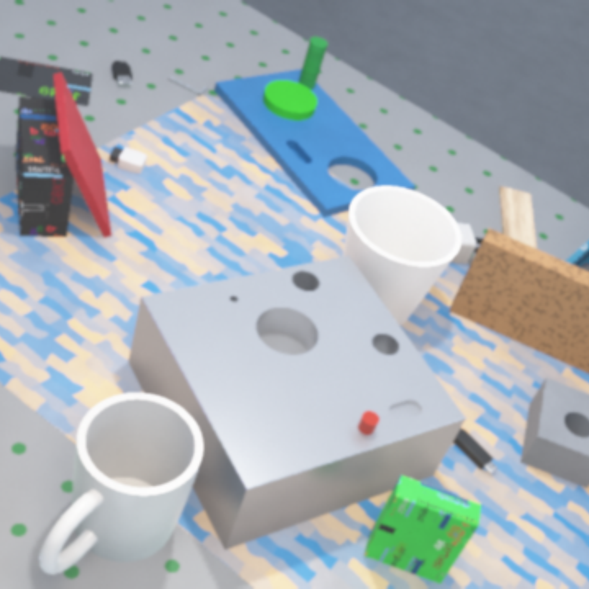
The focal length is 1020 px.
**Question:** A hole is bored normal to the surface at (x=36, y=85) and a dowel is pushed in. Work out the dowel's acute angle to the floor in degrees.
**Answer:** 90°

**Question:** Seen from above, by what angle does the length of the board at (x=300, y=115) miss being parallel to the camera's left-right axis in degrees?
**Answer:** 56°

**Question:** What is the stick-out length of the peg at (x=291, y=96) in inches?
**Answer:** 0.4 inches

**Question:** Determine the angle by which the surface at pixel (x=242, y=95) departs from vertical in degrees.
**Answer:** 89°

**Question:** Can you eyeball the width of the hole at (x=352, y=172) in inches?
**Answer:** 1.9 inches

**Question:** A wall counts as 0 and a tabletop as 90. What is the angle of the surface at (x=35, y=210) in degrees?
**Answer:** 0°

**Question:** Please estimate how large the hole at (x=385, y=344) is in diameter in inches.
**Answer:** 0.8 inches

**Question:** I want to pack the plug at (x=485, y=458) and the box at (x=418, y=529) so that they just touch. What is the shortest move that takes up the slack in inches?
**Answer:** 3.5 inches

